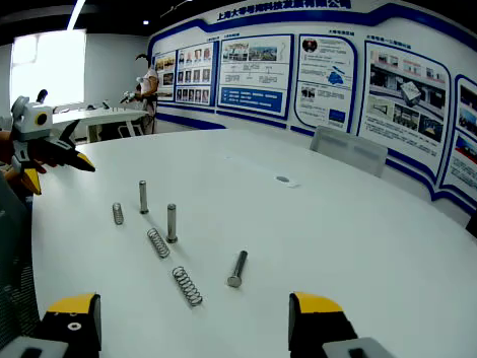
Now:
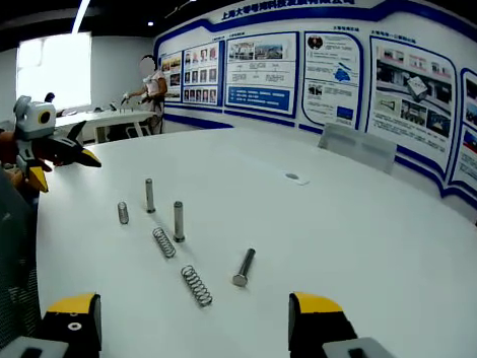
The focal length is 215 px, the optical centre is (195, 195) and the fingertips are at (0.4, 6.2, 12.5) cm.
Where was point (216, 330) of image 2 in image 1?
[210, 330]
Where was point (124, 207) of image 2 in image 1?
[118, 208]
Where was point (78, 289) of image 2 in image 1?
[77, 289]
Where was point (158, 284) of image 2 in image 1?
[153, 285]
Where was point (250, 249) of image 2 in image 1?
[242, 251]
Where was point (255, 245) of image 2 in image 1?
[248, 247]
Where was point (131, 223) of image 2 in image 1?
[125, 224]
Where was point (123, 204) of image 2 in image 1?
[117, 205]
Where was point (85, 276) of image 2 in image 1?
[80, 276]
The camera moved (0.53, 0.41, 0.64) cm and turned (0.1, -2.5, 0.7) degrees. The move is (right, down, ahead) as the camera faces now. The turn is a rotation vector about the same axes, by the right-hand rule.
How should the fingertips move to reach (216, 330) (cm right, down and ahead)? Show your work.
Match in image 1: (210, 330)
Lens distortion: too large to triangulate
Depth ≈ 17.3 cm
Right of the camera ≈ 2.0 cm
Down from the camera ≈ 12.7 cm
From the fingertips = (right, down, depth) - fingertips = (2.0, 12.7, 17.3) - (0.4, 6.2, 12.5) = (1.6, 6.5, 4.8) cm
Would closing now pinch that exact spot? no
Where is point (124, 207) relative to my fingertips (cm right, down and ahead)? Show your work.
Match in image 1: (118, 208)
Lens distortion: small
Corrected for the turn = (118, 208) rotated by (-0.1, 2.5, -0.7) degrees = (129, 209)
Disparity in x = 129 - 124 = 5 px, too small to triangulate
Depth ≈ 33.4 cm
Right of the camera ≈ -11.5 cm
Down from the camera ≈ 1.9 cm
From the fingertips = (right, down, depth) - fingertips = (-11.5, 1.9, 33.4) - (0.4, 6.2, 12.5) = (-11.9, -4.3, 20.9) cm
Would closing now pinch that exact spot? no
